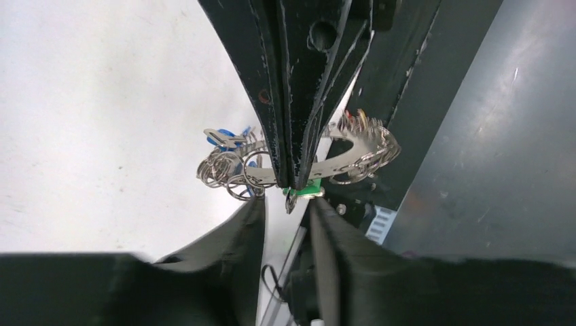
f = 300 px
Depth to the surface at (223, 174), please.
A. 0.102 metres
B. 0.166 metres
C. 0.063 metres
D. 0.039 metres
B
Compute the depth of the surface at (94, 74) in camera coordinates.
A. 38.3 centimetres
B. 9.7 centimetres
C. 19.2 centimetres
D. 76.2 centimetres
A
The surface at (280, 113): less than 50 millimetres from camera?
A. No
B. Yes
A
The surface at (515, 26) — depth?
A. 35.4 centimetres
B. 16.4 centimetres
A
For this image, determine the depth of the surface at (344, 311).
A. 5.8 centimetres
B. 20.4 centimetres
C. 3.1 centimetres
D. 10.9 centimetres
A
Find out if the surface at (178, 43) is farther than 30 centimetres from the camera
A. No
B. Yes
B
